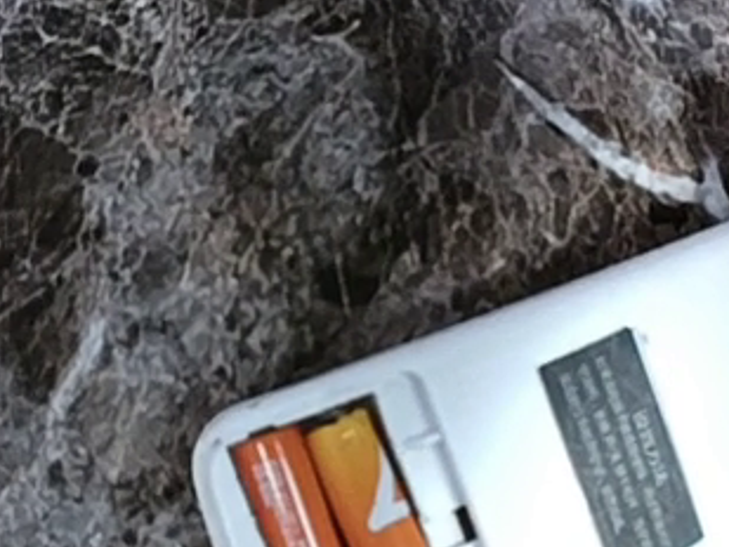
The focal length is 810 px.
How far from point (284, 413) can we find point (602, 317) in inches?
1.92

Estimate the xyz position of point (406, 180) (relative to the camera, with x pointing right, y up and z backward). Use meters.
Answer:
(0.007, 0.015, -0.133)

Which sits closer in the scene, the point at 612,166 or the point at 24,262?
the point at 24,262

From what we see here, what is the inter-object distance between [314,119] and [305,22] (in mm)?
18

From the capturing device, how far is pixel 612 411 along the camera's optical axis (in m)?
0.115

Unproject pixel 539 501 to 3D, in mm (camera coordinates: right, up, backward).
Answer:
(25, -33, -112)

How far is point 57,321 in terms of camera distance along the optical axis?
11.9 centimetres

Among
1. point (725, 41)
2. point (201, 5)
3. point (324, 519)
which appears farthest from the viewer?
point (725, 41)

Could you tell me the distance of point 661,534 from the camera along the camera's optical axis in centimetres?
11.4

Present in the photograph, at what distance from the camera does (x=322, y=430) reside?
111 millimetres

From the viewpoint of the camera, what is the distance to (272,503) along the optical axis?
0.108m

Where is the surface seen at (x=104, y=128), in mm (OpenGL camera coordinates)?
(-42, 23, -124)

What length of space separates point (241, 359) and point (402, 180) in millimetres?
39

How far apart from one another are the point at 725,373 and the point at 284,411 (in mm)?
69

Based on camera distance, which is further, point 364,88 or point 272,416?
point 364,88

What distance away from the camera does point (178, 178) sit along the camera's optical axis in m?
0.126

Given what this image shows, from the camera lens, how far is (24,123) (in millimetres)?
122

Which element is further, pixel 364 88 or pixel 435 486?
pixel 364 88

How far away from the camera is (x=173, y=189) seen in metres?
0.125

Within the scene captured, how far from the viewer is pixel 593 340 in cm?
11.6

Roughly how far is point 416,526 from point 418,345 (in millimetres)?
26

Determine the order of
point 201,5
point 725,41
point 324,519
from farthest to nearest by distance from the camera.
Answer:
1. point 725,41
2. point 201,5
3. point 324,519

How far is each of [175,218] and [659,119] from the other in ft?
0.294
